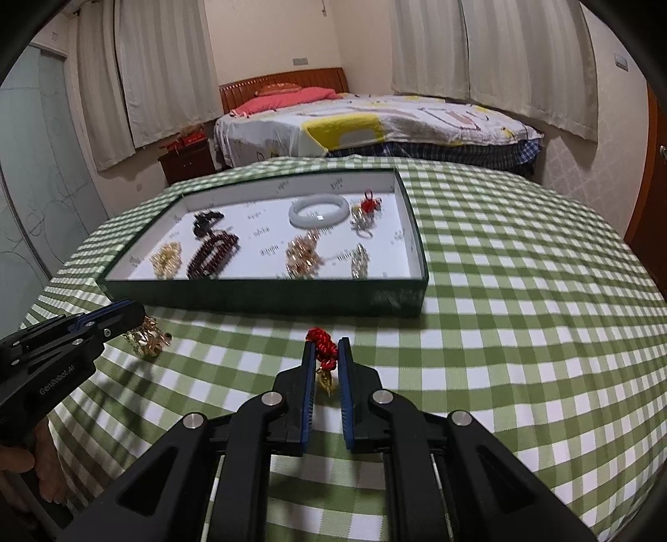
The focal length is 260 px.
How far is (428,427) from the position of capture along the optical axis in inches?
2.51

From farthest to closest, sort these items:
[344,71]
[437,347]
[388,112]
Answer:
[344,71] > [388,112] > [437,347]

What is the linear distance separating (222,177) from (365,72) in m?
2.452

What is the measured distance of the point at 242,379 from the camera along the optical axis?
14.7 centimetres

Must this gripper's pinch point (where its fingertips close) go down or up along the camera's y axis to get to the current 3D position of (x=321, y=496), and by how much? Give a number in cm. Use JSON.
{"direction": "down", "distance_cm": 6.5}

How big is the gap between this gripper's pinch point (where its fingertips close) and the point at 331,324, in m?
0.043

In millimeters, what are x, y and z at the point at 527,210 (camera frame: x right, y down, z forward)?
(281, -104, 260)

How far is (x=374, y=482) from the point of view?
0.311 feet

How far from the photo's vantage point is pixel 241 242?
26.3 centimetres

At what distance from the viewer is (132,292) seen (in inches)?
7.77

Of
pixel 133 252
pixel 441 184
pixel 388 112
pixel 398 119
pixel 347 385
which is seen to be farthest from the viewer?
pixel 388 112

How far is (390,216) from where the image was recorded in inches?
10.33

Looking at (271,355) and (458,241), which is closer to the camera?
(271,355)

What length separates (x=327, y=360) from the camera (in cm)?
11.5

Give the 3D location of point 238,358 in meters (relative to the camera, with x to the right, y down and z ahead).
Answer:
(-0.058, 0.049, 0.159)

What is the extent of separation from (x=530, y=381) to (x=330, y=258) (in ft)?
0.606

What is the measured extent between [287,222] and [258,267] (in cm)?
7.9

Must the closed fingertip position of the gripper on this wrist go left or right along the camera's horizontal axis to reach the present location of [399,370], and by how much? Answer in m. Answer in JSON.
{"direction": "right", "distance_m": 0.043}

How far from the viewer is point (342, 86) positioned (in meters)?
2.203

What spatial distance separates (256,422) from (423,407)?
0.318 ft

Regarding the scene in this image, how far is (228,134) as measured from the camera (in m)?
1.391

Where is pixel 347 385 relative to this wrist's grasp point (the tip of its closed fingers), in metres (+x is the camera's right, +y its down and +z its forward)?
(0.006, -0.003, -0.047)

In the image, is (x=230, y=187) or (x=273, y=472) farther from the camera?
(x=230, y=187)

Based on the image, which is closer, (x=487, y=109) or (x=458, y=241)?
(x=458, y=241)

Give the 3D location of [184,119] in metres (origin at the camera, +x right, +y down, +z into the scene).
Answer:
(-1.296, -1.536, 1.710)

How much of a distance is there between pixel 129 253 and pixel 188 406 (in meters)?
0.234

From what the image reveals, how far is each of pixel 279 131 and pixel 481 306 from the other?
688mm
